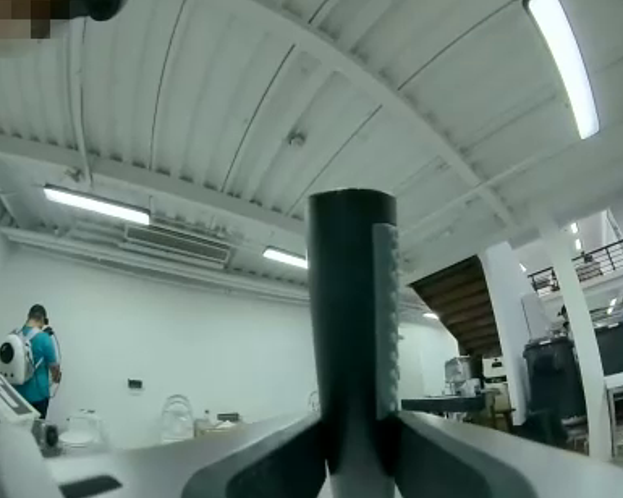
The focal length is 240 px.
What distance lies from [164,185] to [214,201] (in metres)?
0.511

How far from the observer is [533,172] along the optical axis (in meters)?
1.951

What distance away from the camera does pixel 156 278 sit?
11.315 ft

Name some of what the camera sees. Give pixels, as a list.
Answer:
- handle (353, 351)

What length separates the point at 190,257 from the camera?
3254mm

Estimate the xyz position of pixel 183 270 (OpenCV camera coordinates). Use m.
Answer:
(-1.748, 0.251, 3.267)

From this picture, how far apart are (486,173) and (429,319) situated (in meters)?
4.820

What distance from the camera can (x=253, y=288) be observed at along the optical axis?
369.7cm

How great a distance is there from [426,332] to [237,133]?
5908mm

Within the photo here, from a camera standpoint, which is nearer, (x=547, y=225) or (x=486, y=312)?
(x=547, y=225)

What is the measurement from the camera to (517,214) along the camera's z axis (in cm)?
239.8

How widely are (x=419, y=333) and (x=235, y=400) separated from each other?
4492mm

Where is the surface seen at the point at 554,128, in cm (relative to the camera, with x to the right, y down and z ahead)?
(206.8, -122.3, 148.9)

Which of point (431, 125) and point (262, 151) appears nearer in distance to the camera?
point (431, 125)

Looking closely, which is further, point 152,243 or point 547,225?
point 152,243

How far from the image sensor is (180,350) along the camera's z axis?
3139 millimetres

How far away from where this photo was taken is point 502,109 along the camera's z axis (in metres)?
1.519

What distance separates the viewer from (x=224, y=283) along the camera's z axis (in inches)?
138.88
